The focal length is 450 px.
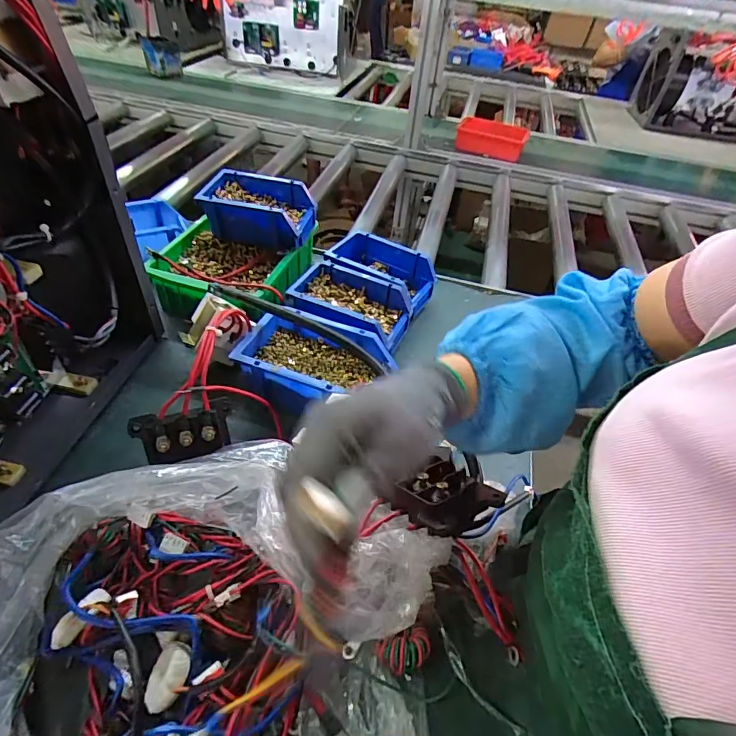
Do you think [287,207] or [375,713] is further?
[287,207]

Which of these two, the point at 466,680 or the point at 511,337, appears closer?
the point at 511,337

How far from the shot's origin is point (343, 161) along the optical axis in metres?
1.160

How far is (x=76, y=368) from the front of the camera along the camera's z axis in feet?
1.787

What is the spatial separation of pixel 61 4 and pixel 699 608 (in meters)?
2.286

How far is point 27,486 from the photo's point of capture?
447 mm

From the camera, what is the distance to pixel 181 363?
603 millimetres

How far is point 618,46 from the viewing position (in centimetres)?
190.7

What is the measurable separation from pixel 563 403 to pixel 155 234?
62.7cm

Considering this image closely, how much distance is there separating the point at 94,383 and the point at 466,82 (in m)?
1.958

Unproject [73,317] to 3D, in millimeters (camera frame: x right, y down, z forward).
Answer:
(-317, -55, 481)

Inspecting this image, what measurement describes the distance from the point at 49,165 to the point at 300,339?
316mm

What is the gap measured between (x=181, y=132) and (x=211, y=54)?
50.8 centimetres

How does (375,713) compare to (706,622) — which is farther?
(375,713)

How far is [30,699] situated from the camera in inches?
13.12

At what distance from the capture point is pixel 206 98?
129.6 cm

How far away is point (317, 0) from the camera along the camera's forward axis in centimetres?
139.3

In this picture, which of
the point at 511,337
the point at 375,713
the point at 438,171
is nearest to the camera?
the point at 511,337

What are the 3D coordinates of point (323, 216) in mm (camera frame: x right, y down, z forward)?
(-199, -685, 2014)

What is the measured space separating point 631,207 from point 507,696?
128.6 cm

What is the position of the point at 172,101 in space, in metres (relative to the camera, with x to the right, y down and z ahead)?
(-0.542, -0.738, 1.239)

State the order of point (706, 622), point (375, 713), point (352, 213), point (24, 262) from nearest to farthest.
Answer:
point (706, 622), point (375, 713), point (24, 262), point (352, 213)

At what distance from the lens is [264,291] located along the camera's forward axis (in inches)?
23.96
